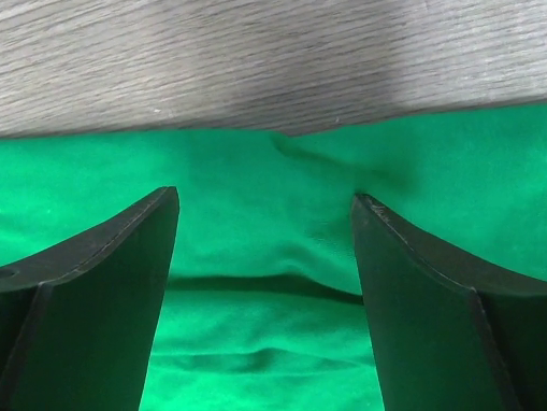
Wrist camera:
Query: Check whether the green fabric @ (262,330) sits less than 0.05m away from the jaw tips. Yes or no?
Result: No
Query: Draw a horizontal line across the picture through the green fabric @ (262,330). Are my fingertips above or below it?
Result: Above
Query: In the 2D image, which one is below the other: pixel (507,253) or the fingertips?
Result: Pixel (507,253)
